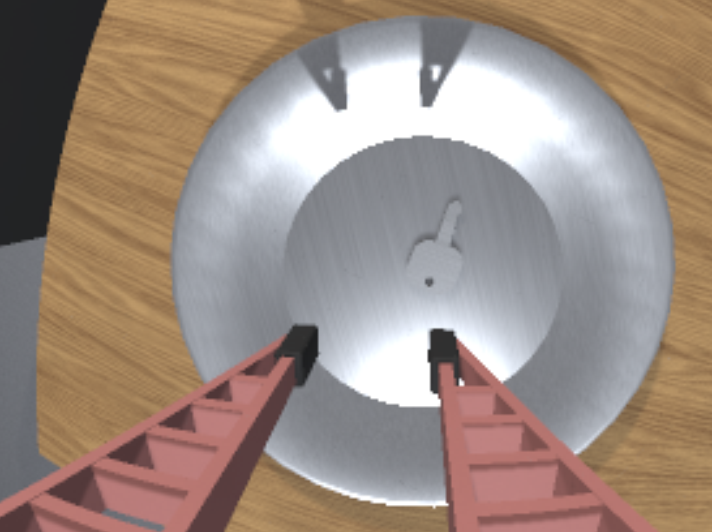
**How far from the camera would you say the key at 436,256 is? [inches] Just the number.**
7.9

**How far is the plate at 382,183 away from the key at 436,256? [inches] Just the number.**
1.5

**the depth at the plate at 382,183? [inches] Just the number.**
7.9

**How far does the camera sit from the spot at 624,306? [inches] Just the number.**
7.3

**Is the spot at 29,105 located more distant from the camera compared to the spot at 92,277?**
Yes

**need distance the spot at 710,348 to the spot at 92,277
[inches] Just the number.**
12.8

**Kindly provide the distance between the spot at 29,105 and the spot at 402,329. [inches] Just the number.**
22.6

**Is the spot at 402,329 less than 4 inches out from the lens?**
No

